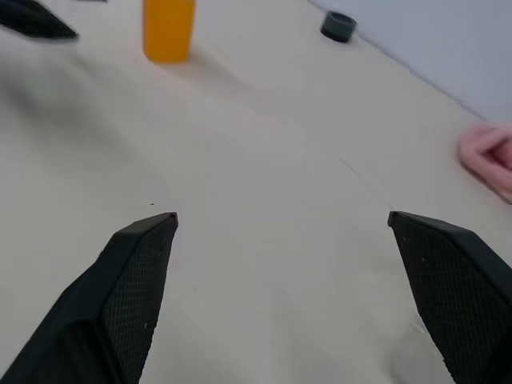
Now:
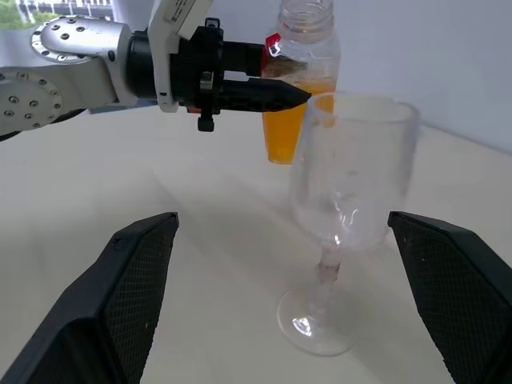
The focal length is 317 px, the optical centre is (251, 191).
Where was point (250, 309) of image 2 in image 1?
[173, 154]
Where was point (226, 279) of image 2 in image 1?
[150, 127]
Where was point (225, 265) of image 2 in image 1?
[150, 115]
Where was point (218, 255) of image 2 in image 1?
[143, 106]
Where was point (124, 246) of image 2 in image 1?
on the gripper
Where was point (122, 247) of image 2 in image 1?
on the gripper
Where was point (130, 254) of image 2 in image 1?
on the gripper
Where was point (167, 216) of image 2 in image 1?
on the gripper
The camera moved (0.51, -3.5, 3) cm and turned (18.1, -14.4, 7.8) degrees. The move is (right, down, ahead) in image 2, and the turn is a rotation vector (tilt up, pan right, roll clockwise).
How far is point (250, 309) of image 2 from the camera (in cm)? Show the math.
Match in image 1: (173, 154)
Lens distortion: small
Corrected for the turn = (173, 154) rotated by (-18.1, 14.4, -7.8) degrees = (257, 260)
Shift in y = 260 - 309 = -49 px
Pixels from centre = 260 - 191 = 69 px
Depth = (focal length * move down - pixels from centre * move ahead) / shift = (317 * (-3.5) - 69 * 3) / (-49) = (-1109.5 - 207) / (-49) = -1316.5 / (-49) = 26.9 cm
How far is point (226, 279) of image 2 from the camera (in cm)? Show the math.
Match in image 1: (150, 127)
Lens distortion: small
Corrected for the turn = (150, 127) rotated by (-18.1, 14.4, -7.8) degrees = (233, 237)
Shift in y = 237 - 279 = -42 px
Pixels from centre = 237 - 191 = 46 px
Depth = (focal length * move down - pixels from centre * move ahead) / shift = (317 * (-3.5) - 46 * 3) / (-42) = (-1109.5 - 138) / (-42) = -1247.5 / (-42) = 29.7 cm
